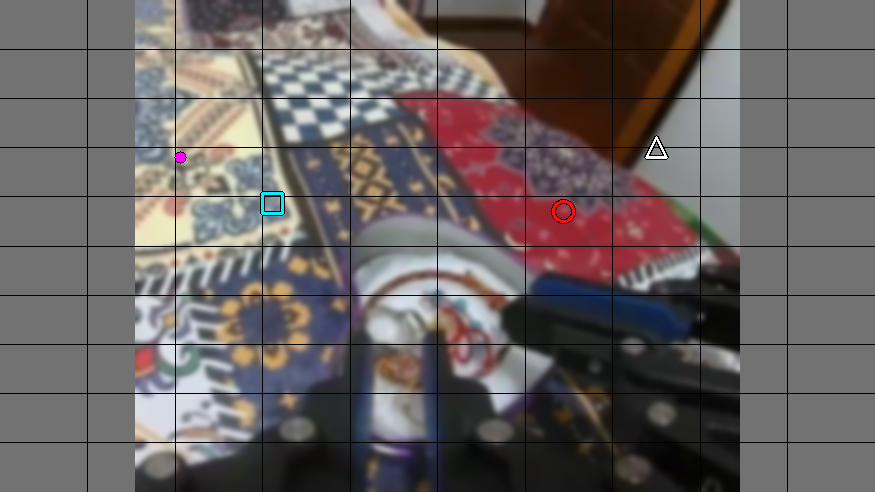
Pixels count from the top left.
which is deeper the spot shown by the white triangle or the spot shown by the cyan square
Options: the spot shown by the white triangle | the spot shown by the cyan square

the spot shown by the white triangle

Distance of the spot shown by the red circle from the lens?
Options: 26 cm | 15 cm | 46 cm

26 cm

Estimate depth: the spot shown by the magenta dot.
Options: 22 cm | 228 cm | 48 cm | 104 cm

22 cm

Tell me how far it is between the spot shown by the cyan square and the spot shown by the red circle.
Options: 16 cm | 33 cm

16 cm

